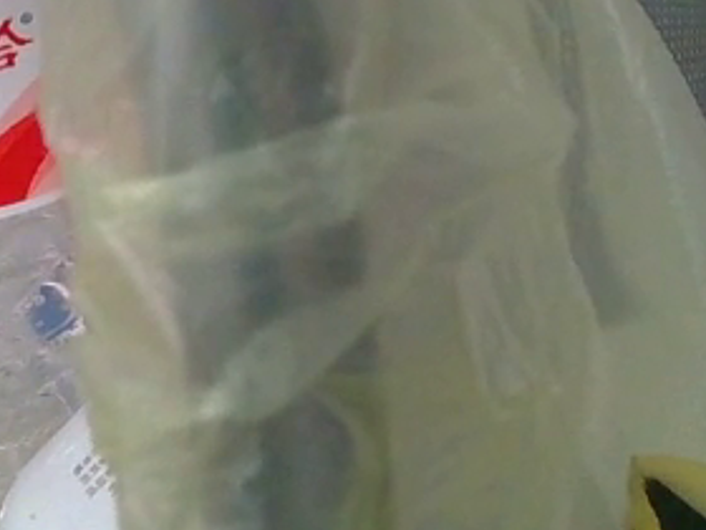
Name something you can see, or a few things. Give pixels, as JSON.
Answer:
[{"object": "bin", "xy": [200, 36]}]

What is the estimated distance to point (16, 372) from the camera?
0.215 meters

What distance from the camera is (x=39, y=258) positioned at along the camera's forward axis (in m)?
0.198

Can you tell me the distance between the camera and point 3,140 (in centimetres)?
17.4

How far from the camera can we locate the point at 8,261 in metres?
0.194

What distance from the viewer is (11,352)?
210 mm

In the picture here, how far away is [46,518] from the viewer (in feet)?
0.572

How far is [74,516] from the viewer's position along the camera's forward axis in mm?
172
